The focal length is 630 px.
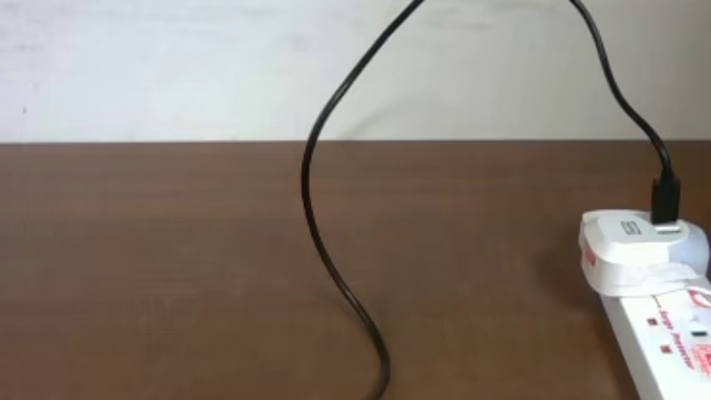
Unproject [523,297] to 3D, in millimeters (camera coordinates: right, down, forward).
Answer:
(108, 62, 389)

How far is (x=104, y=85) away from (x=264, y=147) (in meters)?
0.156

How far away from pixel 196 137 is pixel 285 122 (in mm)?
89

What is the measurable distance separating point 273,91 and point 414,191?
0.177 m

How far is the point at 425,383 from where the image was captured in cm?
33.0

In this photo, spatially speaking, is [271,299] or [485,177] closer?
[271,299]

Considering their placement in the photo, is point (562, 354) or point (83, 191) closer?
point (562, 354)

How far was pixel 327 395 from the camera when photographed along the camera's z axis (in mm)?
329

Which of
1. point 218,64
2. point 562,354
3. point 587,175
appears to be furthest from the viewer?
point 218,64

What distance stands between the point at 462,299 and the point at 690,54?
13.99 inches

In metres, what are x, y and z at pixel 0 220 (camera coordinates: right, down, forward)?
(-0.270, 0.016, 0.517)

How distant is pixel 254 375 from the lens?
347 mm

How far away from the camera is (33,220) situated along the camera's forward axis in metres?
0.514

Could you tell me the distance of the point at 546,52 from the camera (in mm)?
563

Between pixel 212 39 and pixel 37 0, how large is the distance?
0.492 feet

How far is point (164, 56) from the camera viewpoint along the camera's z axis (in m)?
0.598

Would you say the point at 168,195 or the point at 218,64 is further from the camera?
the point at 218,64

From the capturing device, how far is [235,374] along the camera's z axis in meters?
0.348

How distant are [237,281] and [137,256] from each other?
83 millimetres

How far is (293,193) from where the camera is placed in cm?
53.4

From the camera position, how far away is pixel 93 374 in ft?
1.172

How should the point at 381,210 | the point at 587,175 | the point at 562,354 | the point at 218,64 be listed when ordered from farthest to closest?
the point at 218,64 → the point at 587,175 → the point at 381,210 → the point at 562,354

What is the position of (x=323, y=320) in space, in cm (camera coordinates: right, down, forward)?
(-1.8, 7.3, 38.4)
